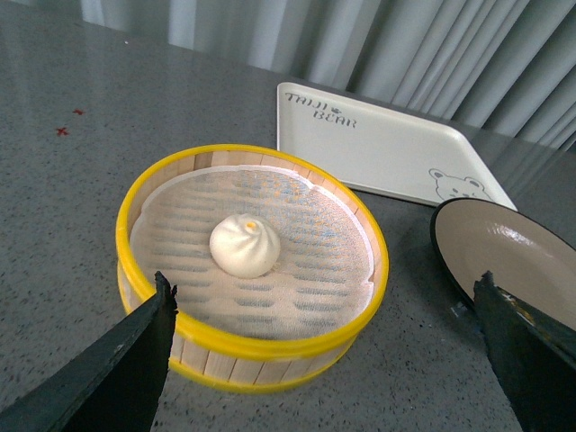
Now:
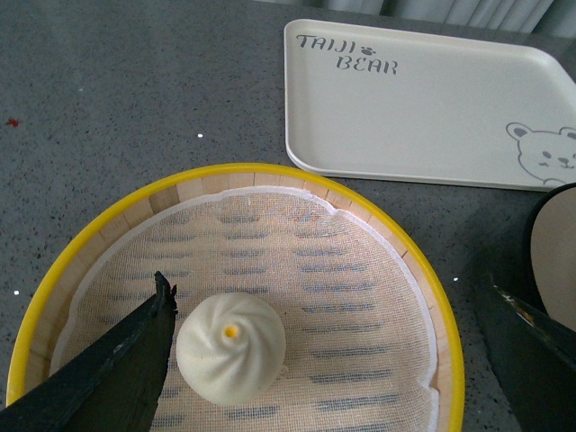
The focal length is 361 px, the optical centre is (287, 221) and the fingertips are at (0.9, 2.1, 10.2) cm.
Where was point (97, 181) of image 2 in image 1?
[141, 156]
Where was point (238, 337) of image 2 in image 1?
[255, 228]
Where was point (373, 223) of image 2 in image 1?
[337, 193]
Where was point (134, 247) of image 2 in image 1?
[178, 188]
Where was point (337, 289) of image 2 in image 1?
[311, 233]
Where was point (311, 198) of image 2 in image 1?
[297, 177]
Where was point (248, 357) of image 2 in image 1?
[260, 241]
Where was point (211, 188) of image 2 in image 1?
[232, 161]
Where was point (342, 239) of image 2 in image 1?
[315, 206]
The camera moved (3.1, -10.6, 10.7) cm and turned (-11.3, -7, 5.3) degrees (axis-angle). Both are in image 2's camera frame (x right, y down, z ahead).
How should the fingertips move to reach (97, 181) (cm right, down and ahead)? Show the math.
Same point in image 1: (141, 156)
Lens distortion: small
Without the rotation = (141, 156) rotated by (11.3, 7, -5.3) degrees = (175, 96)
Parallax in y = 96 - 181 = -85 px
Pixels from centre = 96 - 221 = -125 px
Depth = (focal length * move down - pixels from centre * move ahead) / parallax = (361 * (-10.6) - (-125) * 10.7) / (-85) = (-3826.6 - (-1337.5)) / (-85) = -2489.1 / (-85) = 29.3 cm
Right of the camera ~ -15.6 cm
Down from the camera ~ -3.3 cm
From the fingertips = (right, down, depth) - fingertips = (-15.6, -3.3, 29.3) - (0.9, 2.1, 10.2) = (-16.5, -5.4, 19.1) cm
Between the fingers? no
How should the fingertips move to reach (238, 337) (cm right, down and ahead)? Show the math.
Same point in image 1: (255, 228)
Lens distortion: small
Without the rotation = (255, 228) rotated by (11.3, 7, -5.3) degrees = (297, 157)
Parallax in y = 157 - 337 = -180 px
Pixels from centre = 157 - 221 = -64 px
Depth = (focal length * move down - pixels from centre * move ahead) / parallax = (361 * (-10.6) - (-64) * 10.7) / (-180) = (-3826.6 - (-684.8)) / (-180) = -3141.8 / (-180) = 17.5 cm
Right of the camera = (x - centre x) * depth / focal length = (238 - 287) * 17.5 / 361 = -2.4 cm
Down from the camera = (y - centre y) * depth / focal length = (337 - 221) * 17.5 / 361 = 5.6 cm
From the fingertips = (right, down, depth) - fingertips = (-2.4, 5.6, 17.5) - (0.9, 2.1, 10.2) = (-3.3, 3.5, 7.3) cm
Between the fingers? no
